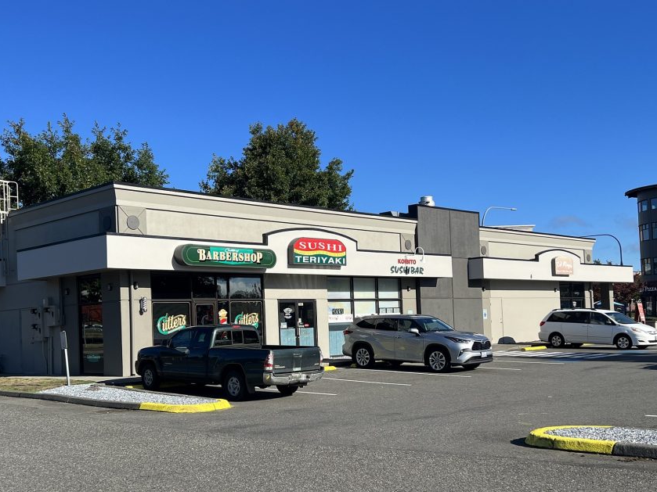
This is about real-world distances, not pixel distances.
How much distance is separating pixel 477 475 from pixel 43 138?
44.2 metres

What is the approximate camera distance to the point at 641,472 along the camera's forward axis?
844cm

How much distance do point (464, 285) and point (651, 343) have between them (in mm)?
7845

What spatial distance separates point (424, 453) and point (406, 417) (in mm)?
3539

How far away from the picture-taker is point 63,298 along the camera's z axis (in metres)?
24.1

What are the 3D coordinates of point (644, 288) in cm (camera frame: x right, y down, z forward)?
(2980, 399, 7101)

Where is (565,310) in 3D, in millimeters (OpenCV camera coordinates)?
(9871, 2705, 31207)

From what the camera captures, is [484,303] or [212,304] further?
[484,303]

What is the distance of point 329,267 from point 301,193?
24.5 meters

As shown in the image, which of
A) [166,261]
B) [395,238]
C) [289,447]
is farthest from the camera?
[395,238]

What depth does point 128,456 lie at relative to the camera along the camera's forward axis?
9983 millimetres

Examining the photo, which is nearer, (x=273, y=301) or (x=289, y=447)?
(x=289, y=447)

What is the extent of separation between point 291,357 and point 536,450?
780 cm

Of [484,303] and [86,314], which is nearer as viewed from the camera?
[86,314]

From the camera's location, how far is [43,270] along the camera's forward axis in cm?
2302

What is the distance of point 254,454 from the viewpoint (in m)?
9.94

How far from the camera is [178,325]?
22.9m

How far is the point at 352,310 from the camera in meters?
28.7

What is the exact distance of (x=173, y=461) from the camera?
9508mm

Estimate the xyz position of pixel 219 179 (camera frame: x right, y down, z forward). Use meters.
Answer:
(-7.80, -4.77, 53.14)

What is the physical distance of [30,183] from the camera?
43.0 metres

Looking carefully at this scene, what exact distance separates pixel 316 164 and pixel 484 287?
73.2 feet

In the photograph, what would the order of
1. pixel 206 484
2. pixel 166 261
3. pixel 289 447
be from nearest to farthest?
pixel 206 484, pixel 289 447, pixel 166 261
